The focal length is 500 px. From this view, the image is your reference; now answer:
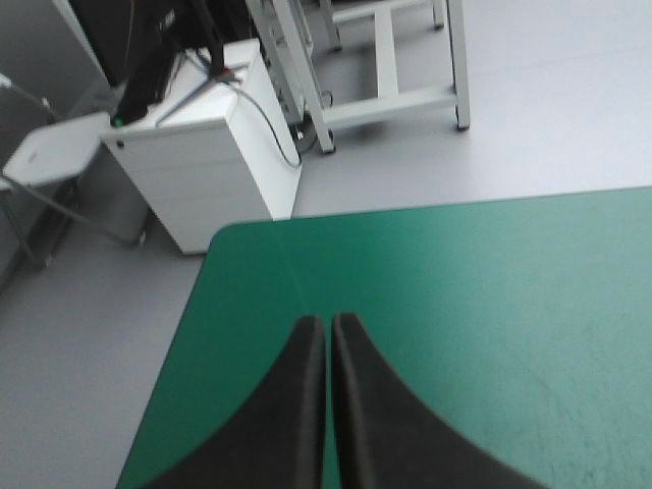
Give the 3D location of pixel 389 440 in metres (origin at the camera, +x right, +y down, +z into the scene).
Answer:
(0.009, 0.030, 0.068)

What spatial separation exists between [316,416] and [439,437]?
2.0 cm

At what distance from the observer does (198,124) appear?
1.079 metres

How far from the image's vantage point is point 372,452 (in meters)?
0.065

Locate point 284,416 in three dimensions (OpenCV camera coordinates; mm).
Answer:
(-6, 29, 76)

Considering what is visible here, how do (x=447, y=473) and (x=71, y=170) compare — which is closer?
(x=447, y=473)

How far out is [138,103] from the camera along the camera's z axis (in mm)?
1113

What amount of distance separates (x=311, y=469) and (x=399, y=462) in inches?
0.43

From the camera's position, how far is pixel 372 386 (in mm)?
84

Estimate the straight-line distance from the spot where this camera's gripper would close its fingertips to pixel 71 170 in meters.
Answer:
1.302

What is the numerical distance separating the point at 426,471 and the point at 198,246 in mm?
1386

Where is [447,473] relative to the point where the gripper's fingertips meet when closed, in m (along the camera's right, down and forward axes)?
(0.013, -0.002, -0.060)

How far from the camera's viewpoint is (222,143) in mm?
1113

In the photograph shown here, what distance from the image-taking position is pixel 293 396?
0.266 feet

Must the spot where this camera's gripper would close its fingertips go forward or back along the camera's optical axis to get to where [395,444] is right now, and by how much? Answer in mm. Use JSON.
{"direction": "back", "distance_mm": 53}

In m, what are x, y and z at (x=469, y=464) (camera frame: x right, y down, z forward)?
(0.018, 0.030, 0.062)

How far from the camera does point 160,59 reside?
116.2cm

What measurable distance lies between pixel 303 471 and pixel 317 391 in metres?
0.028

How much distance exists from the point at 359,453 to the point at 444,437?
0.013m

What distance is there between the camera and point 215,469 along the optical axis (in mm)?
62

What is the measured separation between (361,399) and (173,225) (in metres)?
1.330

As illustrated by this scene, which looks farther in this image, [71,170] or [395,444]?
[71,170]

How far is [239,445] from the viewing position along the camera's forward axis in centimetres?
6.8
